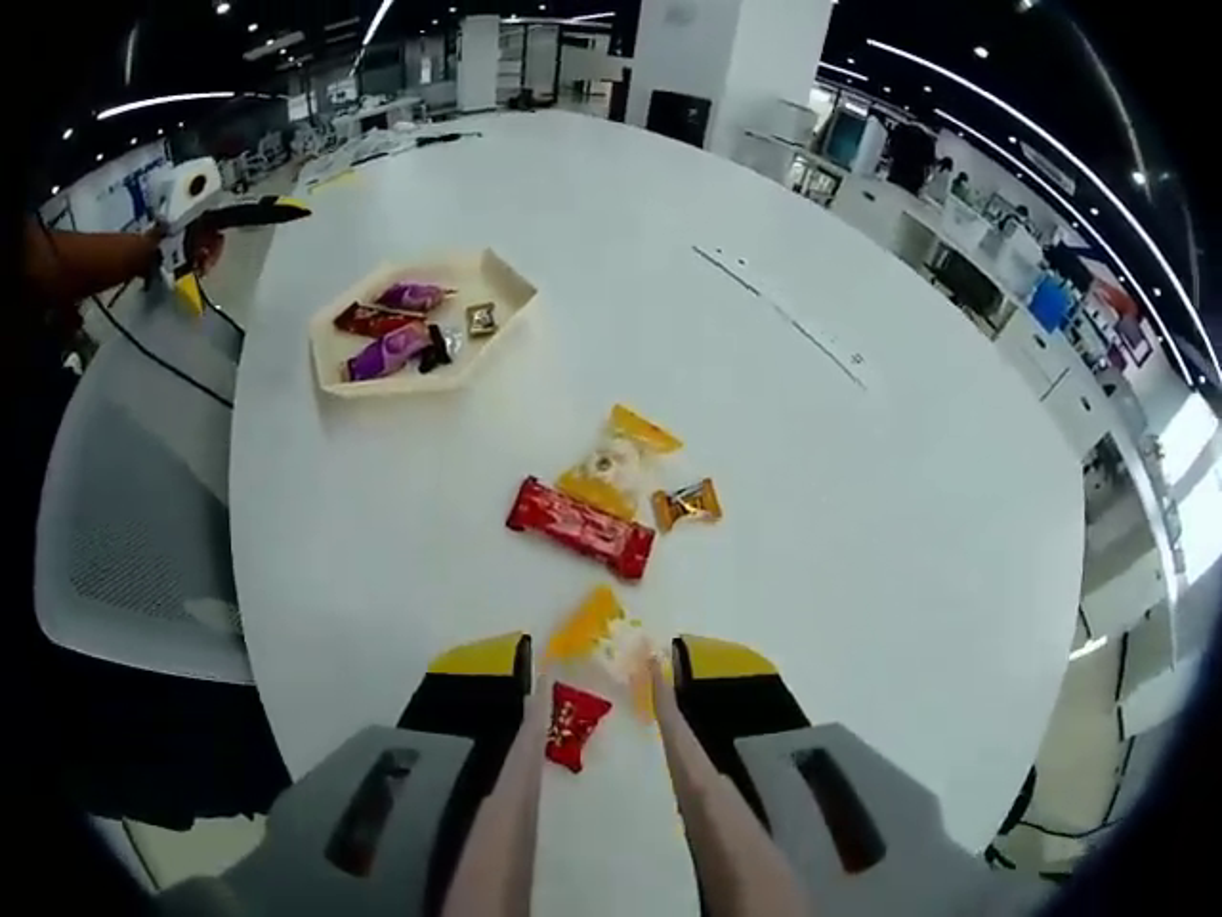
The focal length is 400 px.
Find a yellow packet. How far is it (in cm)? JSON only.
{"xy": [613, 459], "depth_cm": 24.8}
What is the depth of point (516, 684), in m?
0.07
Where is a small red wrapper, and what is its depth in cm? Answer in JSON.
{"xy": [569, 721], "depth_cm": 16.9}
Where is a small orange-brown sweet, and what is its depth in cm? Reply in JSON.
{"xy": [686, 505], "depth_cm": 24.6}
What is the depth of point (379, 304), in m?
0.33
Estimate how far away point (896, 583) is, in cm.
23.3
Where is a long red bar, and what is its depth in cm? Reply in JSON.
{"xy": [579, 528], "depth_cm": 22.9}
